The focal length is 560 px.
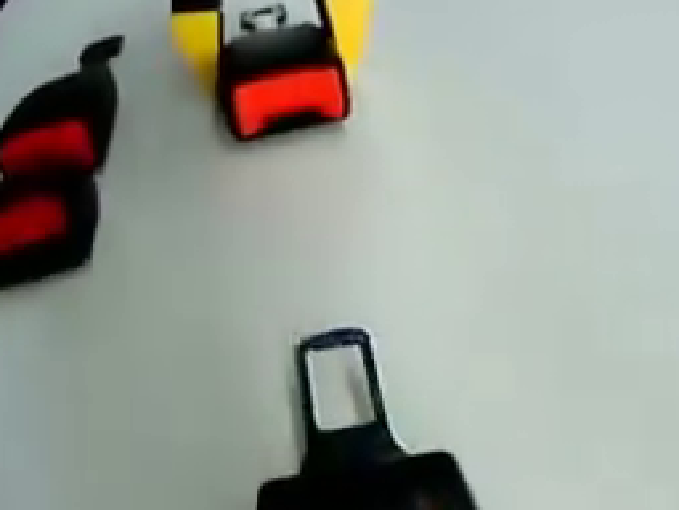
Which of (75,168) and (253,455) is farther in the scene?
(75,168)

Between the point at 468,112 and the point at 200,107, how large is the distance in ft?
0.413

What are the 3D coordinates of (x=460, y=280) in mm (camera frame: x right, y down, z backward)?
(39, 8, -179)

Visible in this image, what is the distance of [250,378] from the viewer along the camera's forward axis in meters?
0.160

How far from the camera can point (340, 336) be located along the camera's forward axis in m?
0.164

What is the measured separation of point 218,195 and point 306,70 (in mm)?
60

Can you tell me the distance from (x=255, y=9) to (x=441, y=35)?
124mm

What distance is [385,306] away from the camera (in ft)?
0.569

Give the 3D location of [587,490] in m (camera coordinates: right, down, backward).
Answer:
(0.066, 0.061, -0.129)

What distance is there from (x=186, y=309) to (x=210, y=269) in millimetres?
18

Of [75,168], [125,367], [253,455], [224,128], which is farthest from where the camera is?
[224,128]

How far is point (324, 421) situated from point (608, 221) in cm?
12.8

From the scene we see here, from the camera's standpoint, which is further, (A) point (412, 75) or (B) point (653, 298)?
(A) point (412, 75)

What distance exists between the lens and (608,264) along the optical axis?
0.179 metres

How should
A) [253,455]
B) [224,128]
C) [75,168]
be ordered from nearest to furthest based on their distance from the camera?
[253,455] → [75,168] → [224,128]

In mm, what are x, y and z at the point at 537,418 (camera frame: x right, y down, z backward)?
(55, 45, -144)

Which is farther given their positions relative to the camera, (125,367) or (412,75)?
(412,75)

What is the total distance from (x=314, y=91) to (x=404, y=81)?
2.55 inches

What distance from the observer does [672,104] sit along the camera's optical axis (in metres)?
0.248

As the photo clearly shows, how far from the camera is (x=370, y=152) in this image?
0.225 m

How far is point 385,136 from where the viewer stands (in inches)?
9.16

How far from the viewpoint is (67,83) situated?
0.246 metres

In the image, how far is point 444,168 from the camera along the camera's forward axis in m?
0.216
